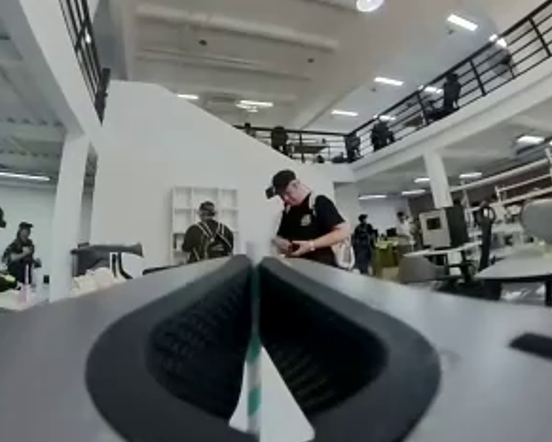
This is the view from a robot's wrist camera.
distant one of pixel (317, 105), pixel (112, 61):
pixel (317, 105)
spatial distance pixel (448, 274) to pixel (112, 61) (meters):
7.26
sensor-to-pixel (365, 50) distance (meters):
6.84
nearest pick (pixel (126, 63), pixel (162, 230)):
pixel (162, 230)
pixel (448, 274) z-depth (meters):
3.02
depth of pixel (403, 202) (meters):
9.89
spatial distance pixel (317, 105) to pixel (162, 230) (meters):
7.36
